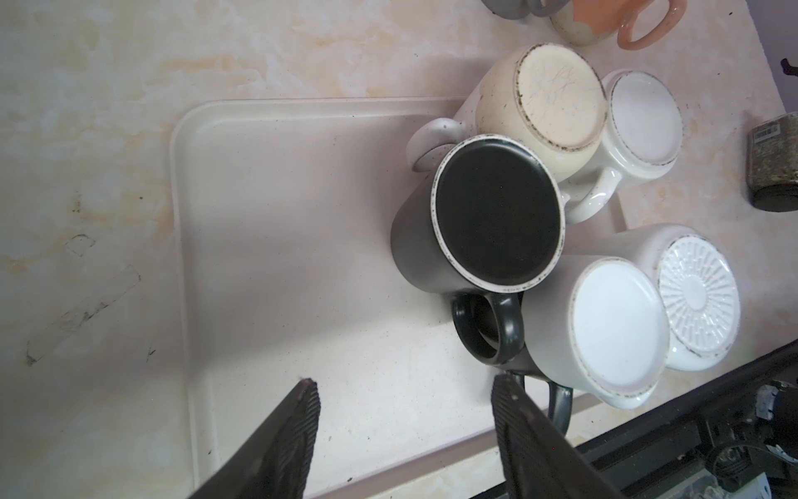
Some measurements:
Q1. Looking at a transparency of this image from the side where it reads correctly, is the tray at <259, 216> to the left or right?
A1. left

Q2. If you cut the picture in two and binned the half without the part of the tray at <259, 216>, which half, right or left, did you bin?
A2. right

